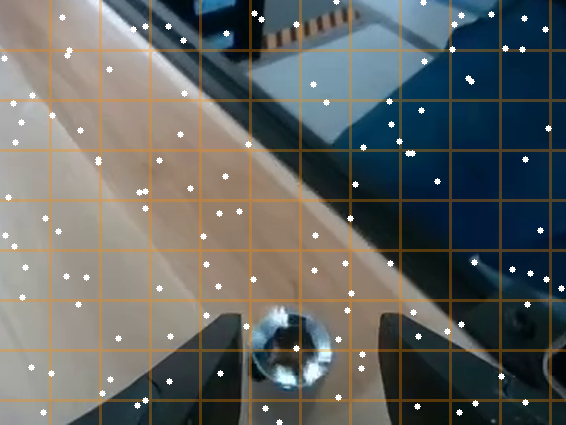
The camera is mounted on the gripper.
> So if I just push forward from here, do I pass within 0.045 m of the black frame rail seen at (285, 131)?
Yes
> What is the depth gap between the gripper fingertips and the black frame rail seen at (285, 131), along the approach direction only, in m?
About 0.088 m, forward only.
